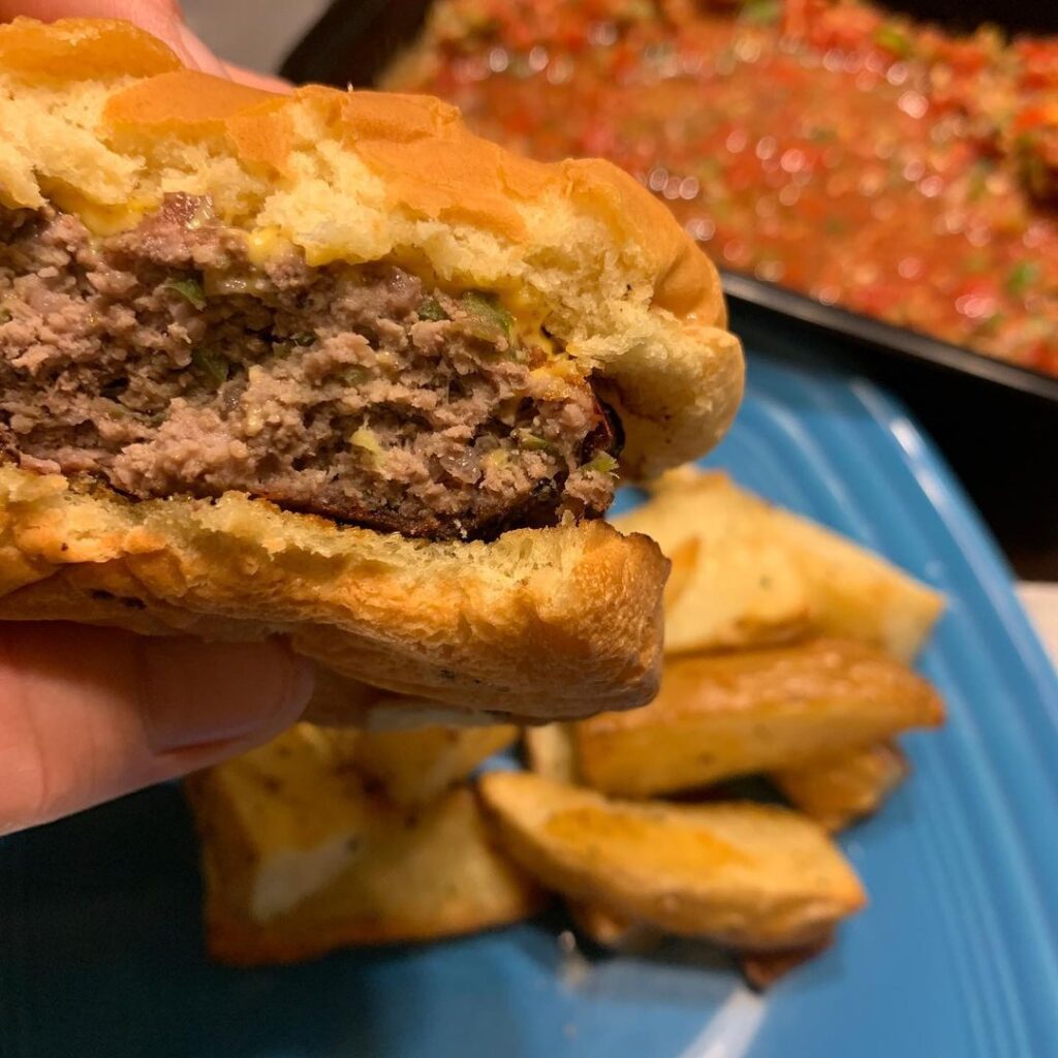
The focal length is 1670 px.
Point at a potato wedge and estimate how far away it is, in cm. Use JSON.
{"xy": [678, 861], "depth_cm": 26.5}
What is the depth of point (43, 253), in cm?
20.0
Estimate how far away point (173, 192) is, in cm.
19.9
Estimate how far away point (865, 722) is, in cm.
27.5
